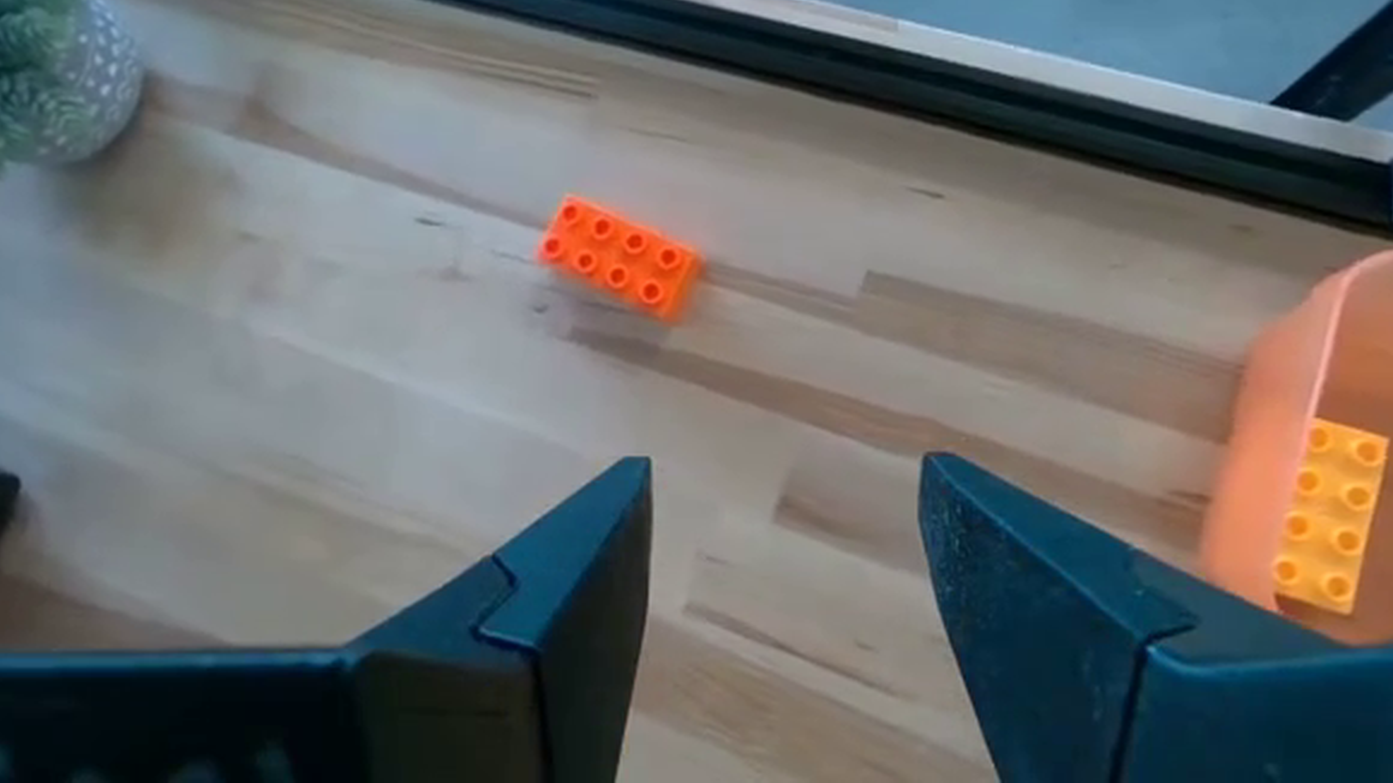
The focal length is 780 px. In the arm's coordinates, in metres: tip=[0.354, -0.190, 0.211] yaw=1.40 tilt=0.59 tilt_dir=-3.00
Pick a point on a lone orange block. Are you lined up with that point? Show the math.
Lone orange block: pixel (623, 255)
Where the gripper would land: (856, 497)
Error right in the picture ≈ -0.093 m
Error up in the picture ≈ 0.101 m
Picture right, in the arm's axes = (cos(yaw), sin(yaw)) = (cos(1.40), sin(1.40)) = (0.170, 0.985)
Picture up, in the arm's axes = (-sin(yaw), cos(yaw)) = (-0.985, 0.170)
Move = error right × picture right + error up × picture up = -0.093 × (0.170, 0.985) + 0.101 × (-0.985, 0.170) = (-0.115, -0.074) m
Target = tip + move = (0.354, -0.190) + (-0.115, -0.074) = (0.239, -0.264) m
Length of the move = √((-0.115)² + (-0.074)²) = 0.137 m
Lined up (within 0.02 m)? 0.137 ≥ 0.02, so no
